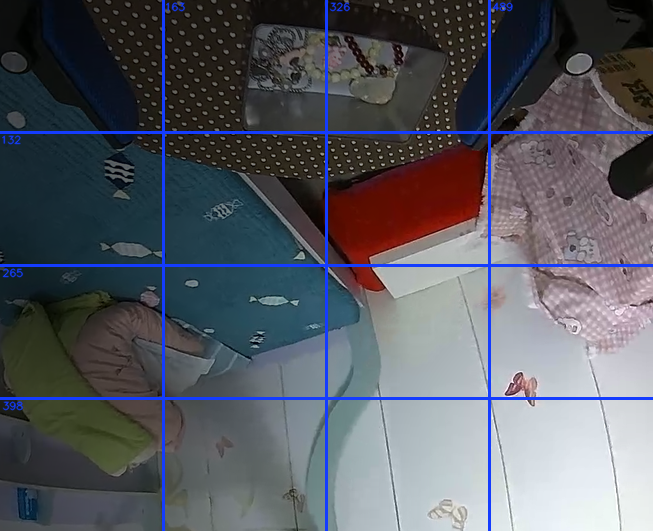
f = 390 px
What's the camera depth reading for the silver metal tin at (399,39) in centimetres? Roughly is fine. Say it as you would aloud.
twenty-four centimetres
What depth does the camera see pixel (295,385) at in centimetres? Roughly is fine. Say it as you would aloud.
one hundred fifty-four centimetres
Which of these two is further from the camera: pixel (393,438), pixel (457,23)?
pixel (393,438)
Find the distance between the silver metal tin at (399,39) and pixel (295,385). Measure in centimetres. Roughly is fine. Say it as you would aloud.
one hundred forty-six centimetres
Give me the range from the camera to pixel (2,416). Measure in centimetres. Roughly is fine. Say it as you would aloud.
ninety-three centimetres
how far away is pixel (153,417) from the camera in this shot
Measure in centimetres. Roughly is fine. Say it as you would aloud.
one hundred twelve centimetres
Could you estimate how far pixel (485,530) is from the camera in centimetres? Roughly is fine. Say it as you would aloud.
one hundred five centimetres
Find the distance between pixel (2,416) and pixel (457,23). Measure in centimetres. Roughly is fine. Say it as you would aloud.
one hundred fifty-five centimetres
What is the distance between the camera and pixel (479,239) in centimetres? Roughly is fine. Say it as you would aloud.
one hundred twenty-five centimetres
